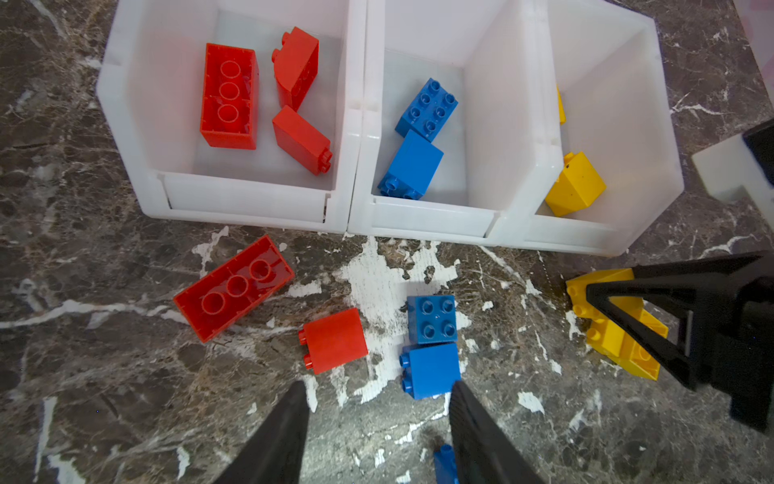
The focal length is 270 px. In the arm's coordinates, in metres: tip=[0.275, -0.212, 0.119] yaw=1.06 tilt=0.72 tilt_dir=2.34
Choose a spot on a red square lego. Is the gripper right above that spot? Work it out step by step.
Red square lego: at (333, 340)
Where the gripper would land: (340, 353)
Offset right in the picture ≈ -0.005 m
Offset up in the picture ≈ 0.007 m
Picture right, in the arm's axes = (cos(yaw), sin(yaw)) = (cos(1.06), sin(1.06)) = (0.489, 0.872)
Picture up, in the arm's axes = (-sin(yaw), cos(yaw)) = (-0.872, 0.489)
Move = offset right × picture right + offset up × picture up = -0.005 × (0.489, 0.872) + 0.007 × (-0.872, 0.489) = (-0.009, -0.001) m
Target = tip + move = (0.275, -0.212) + (-0.009, -0.001) = (0.266, -0.213) m
Distance to move = √((-0.009)² + (-0.001)²) = 0.009 m
Lined up (within 0.02 m)? 0.009 < 0.02, so yes
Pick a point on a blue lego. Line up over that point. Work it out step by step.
Blue lego: at (431, 369)
Where the gripper would land: (340, 353)
Offset right in the picture ≈ 0.065 m
Offset up in the picture ≈ -0.014 m
Picture right, in the arm's axes = (cos(yaw), sin(yaw)) = (cos(1.06), sin(1.06)) = (0.489, 0.872)
Picture up, in the arm's axes = (-sin(yaw), cos(yaw)) = (-0.872, 0.489)
Move = offset right × picture right + offset up × picture up = 0.065 × (0.489, 0.872) + (-0.014) × (-0.872, 0.489) = (0.044, 0.050) m
Target = tip + move = (0.275, -0.212) + (0.044, 0.050) = (0.319, -0.162) m
Distance to move = √(0.044² + 0.050²) = 0.067 m
Lined up before moving (within 0.02 m)? 0.067 ≥ 0.02, so no
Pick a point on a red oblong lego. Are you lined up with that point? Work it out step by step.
Red oblong lego: at (233, 287)
Where the gripper would land: (340, 353)
Offset right in the picture ≈ -0.069 m
Offset up in the picture ≈ 0.040 m
Picture right, in the arm's axes = (cos(yaw), sin(yaw)) = (cos(1.06), sin(1.06)) = (0.489, 0.872)
Picture up, in the arm's axes = (-sin(yaw), cos(yaw)) = (-0.872, 0.489)
Move = offset right × picture right + offset up × picture up = -0.069 × (0.489, 0.872) + 0.040 × (-0.872, 0.489) = (-0.069, -0.041) m
Target = tip + move = (0.275, -0.212) + (-0.069, -0.041) = (0.206, -0.253) m
Distance to move = √((-0.069)² + (-0.041)²) = 0.080 m
Lined up (within 0.02 m)? 0.080 ≥ 0.02, so no
